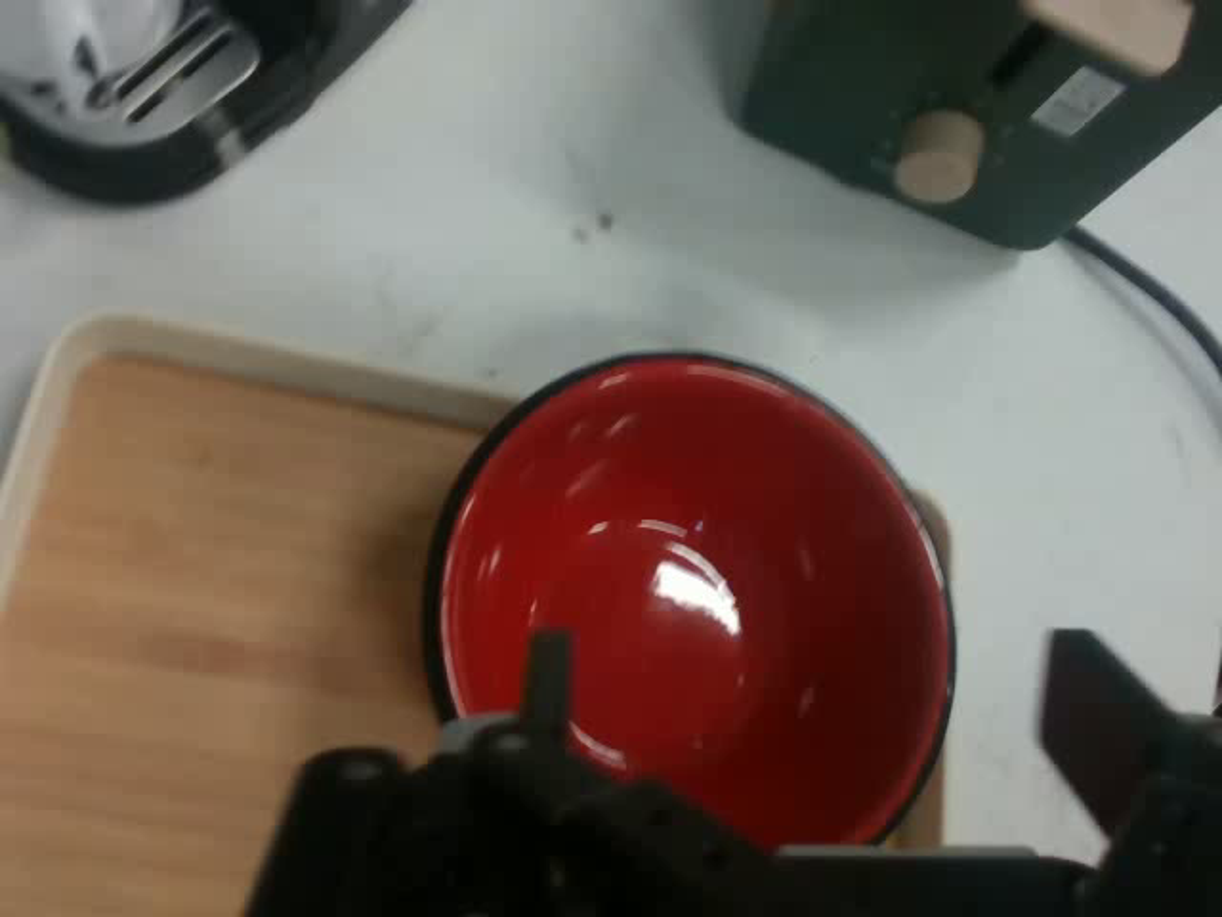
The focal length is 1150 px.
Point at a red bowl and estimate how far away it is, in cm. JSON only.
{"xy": [680, 511], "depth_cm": 38.8}
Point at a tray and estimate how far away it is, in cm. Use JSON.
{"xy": [222, 501], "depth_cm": 36.6}
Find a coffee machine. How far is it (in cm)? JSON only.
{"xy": [134, 100], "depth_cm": 37.4}
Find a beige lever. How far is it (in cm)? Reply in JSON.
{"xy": [1138, 33], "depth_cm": 31.8}
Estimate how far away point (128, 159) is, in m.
0.374
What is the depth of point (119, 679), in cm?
34.5
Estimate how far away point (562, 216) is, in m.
0.428
